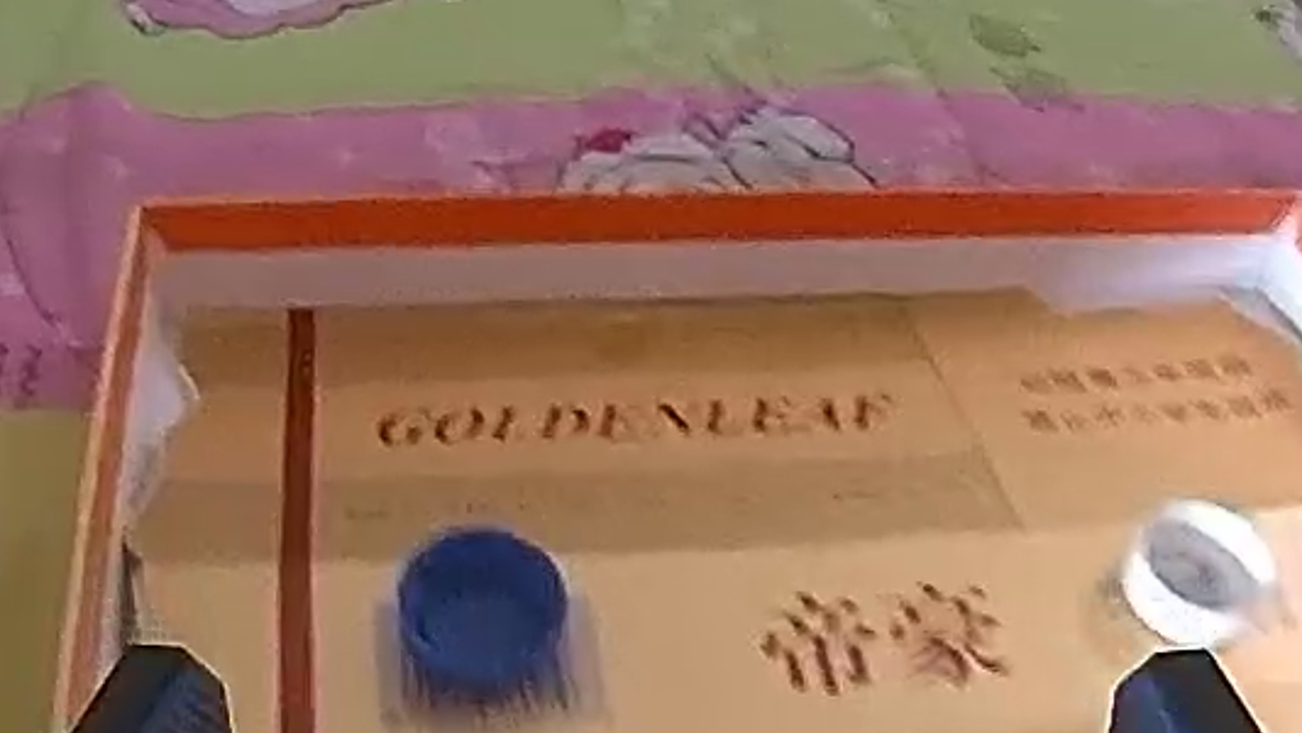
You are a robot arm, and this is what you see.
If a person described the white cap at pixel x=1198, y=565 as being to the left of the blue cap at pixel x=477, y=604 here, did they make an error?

Yes.

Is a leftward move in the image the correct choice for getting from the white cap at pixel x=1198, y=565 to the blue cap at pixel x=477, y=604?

Yes.

